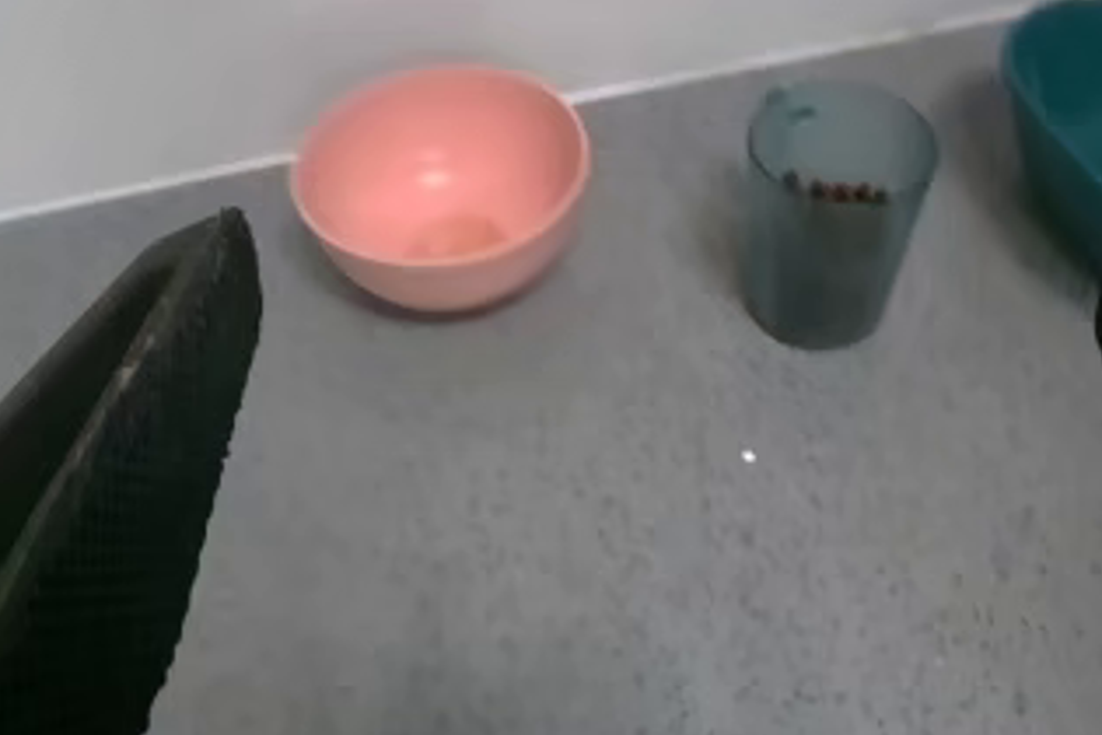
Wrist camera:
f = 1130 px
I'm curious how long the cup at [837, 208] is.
The longest visible dimension of the cup at [837, 208] is 0.128 meters.

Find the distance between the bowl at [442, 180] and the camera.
The distance from the camera to the bowl at [442, 180] is 0.627 meters.

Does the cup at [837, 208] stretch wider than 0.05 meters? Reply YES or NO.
YES.

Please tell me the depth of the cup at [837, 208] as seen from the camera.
Relative to the camera, the cup at [837, 208] sits at a depth of 0.480 meters.

